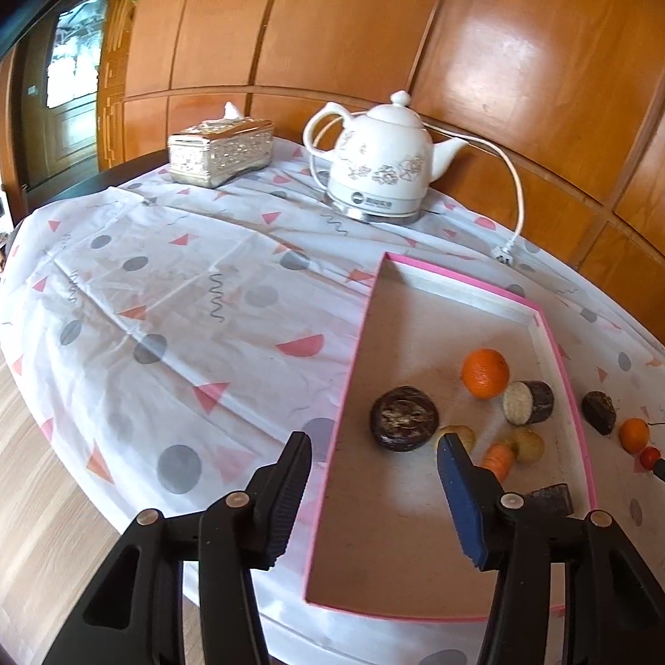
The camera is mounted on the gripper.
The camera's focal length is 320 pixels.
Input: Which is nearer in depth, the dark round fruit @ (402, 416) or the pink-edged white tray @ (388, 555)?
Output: pink-edged white tray
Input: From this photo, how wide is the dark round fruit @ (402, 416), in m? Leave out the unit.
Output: 0.043
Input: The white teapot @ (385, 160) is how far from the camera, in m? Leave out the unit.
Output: 0.351
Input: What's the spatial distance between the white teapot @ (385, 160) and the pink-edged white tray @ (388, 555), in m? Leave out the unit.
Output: 0.417
